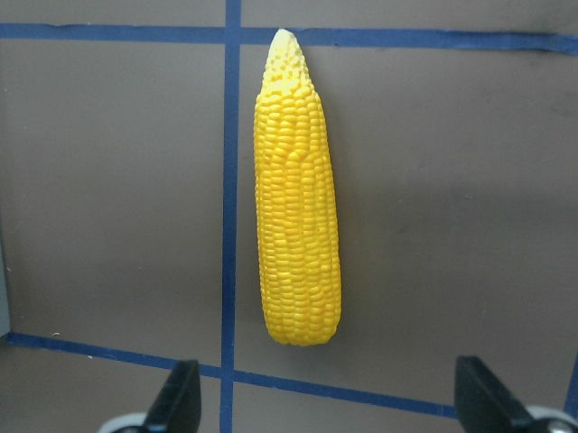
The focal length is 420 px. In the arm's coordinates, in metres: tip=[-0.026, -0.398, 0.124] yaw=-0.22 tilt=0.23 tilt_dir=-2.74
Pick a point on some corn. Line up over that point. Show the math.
Corn: pixel (300, 275)
Where the gripper would land: (340, 278)
Offset right in the picture ≈ -0.022 m
Offset up in the picture ≈ 0.006 m
Picture right, in the arm's axes = (cos(yaw), sin(yaw)) = (cos(-0.22), sin(-0.22)) = (0.976, -0.218)
Picture up, in the arm's axes = (-sin(yaw), cos(yaw)) = (0.218, 0.976)
Move = offset right × picture right + offset up × picture up = -0.022 × (0.976, -0.218) + 0.006 × (0.218, 0.976) = (-0.020, 0.011) m
Goal = tip + move = (-0.026, -0.398) + (-0.020, 0.011) = (-0.046, -0.387) m
Length of the move = √((-0.020)² + 0.011²) = 0.023 m
Lined up already (within 0.02 m)? 0.023 ≥ 0.02, so no
